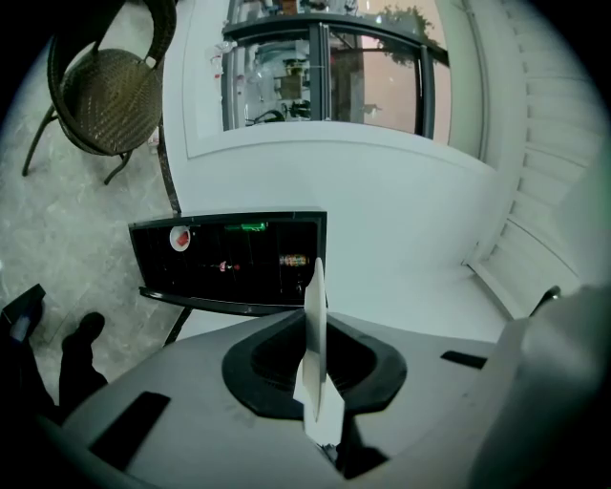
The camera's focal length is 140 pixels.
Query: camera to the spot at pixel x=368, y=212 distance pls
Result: 805 mm
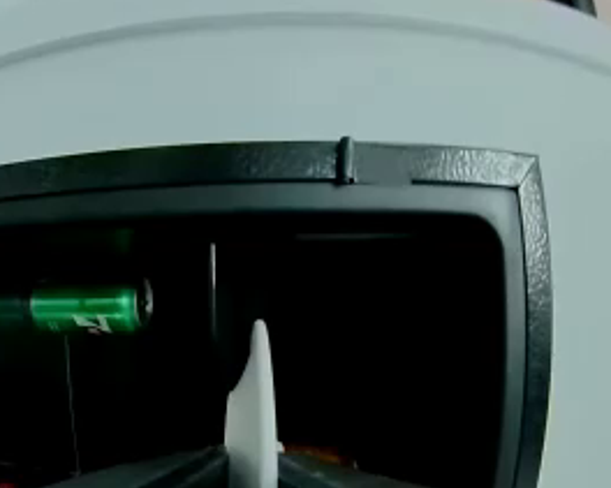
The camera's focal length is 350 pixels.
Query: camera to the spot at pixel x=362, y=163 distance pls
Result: 158 mm
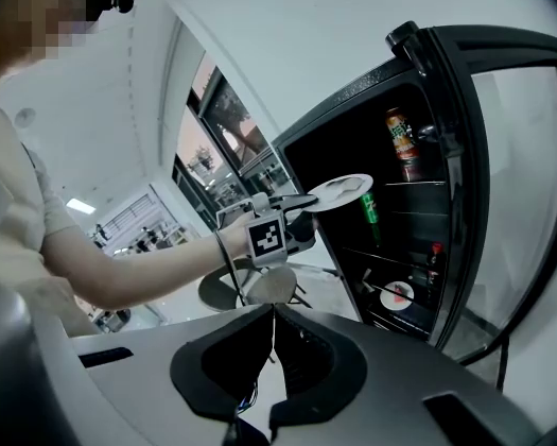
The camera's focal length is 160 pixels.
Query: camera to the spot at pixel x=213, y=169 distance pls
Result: 2002 mm
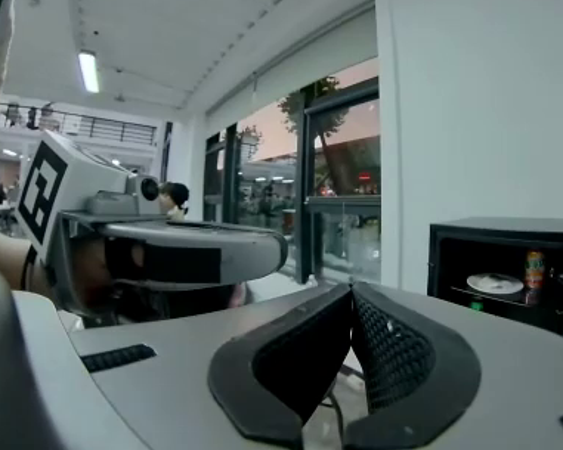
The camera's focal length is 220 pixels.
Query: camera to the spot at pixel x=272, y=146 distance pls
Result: 2222 mm
